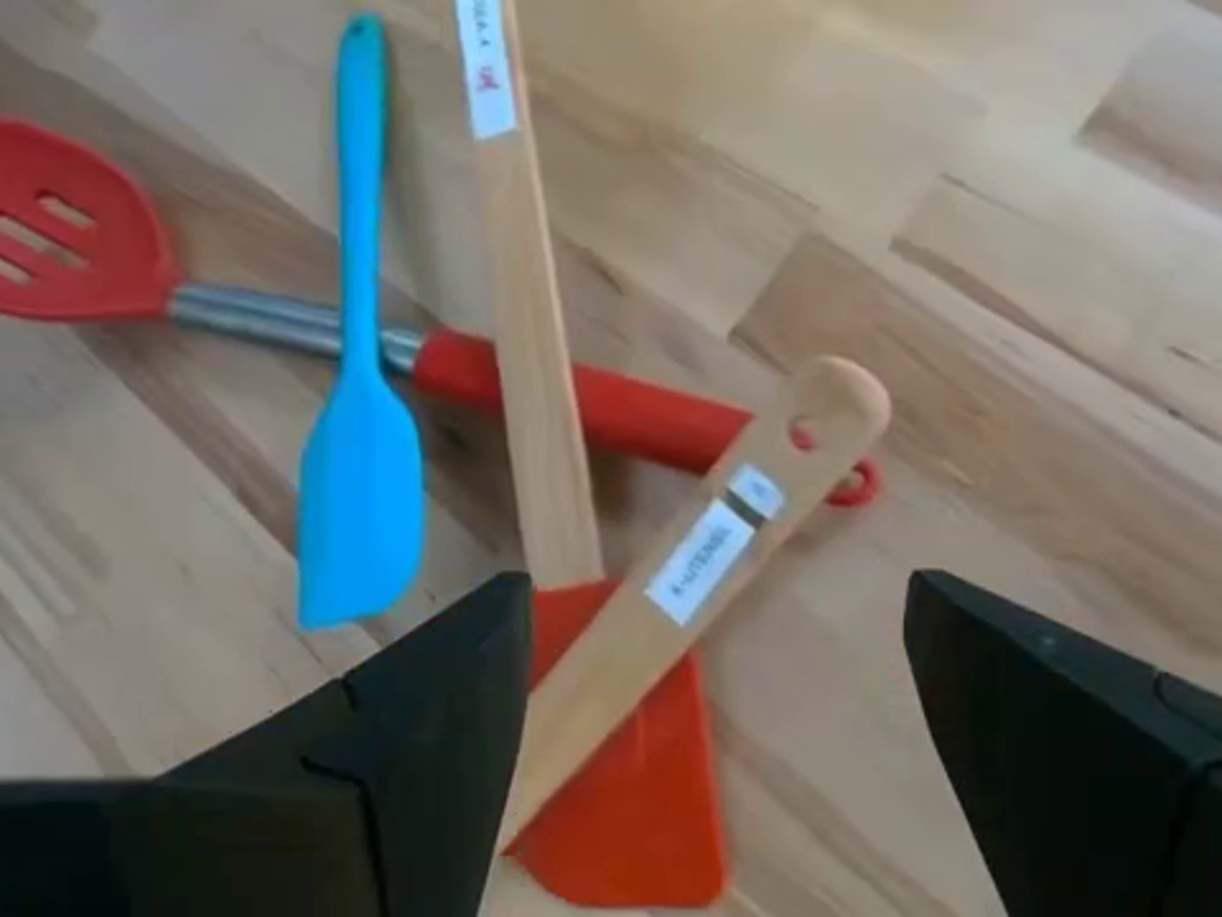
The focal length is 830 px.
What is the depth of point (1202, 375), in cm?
19.4
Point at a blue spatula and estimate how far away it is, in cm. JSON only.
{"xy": [365, 467], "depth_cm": 21.9}
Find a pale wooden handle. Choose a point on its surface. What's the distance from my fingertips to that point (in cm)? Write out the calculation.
Where the fingertips would meet: pixel (735, 599), depth ~ 10.9 cm
Pale wooden handle: pixel (635, 640), depth ~ 19.6 cm
Ahead = object depth - fingertip depth = 19.6 - 10.9 = 8.7 cm
Right of the fingertips ~ -1.5 cm
Down from the fingertips ~ 2.5 cm
Straight-line distance = sqrt(ahead**2 + right**2 + down**2) = sqrt(8.7**2 + (-1.5)**2 + 2.5**2) = 9.2 cm
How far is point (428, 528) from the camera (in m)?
0.25
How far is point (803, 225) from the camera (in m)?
0.23
